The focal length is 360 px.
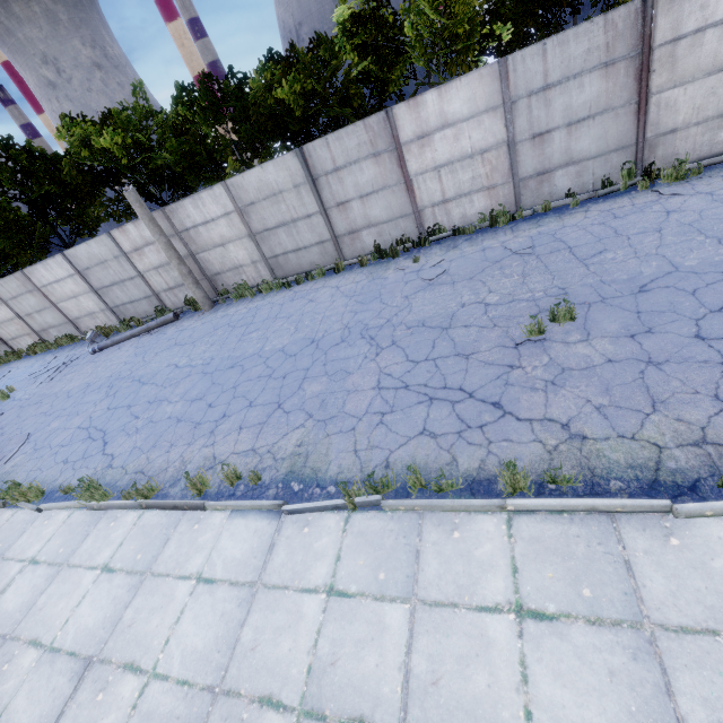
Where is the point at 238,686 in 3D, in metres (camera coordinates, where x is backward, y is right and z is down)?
(-3.72, -1.26, 3.34)

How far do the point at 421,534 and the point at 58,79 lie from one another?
111 metres

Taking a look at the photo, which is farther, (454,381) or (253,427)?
(253,427)

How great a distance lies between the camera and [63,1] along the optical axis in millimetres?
70438

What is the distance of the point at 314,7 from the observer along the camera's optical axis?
57.4 m

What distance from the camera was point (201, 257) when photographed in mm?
14000

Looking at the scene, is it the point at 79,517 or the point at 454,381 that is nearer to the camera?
the point at 454,381

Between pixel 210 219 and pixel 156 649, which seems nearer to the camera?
pixel 156 649

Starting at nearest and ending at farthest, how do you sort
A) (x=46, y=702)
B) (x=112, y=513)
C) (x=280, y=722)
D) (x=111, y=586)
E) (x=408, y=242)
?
(x=280, y=722)
(x=46, y=702)
(x=111, y=586)
(x=112, y=513)
(x=408, y=242)

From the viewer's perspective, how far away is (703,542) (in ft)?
10.8

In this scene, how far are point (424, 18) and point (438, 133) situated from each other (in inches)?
106

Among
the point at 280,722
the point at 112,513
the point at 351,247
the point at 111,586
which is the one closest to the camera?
the point at 280,722

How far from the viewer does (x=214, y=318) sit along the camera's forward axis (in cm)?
1327

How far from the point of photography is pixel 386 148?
10.5 metres

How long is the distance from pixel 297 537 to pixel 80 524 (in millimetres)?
4770

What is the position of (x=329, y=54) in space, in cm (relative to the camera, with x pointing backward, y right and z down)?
(-1211, -108, -1027)

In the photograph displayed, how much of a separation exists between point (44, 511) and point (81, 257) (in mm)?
12039

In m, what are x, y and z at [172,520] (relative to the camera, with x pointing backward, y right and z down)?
(-5.93, -3.10, 2.60)

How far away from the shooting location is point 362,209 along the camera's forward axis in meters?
11.7

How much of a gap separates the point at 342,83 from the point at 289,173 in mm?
3708

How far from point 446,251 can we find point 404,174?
2668 mm

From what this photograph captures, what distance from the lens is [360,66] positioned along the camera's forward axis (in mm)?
11711

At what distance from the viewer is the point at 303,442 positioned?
20.5ft
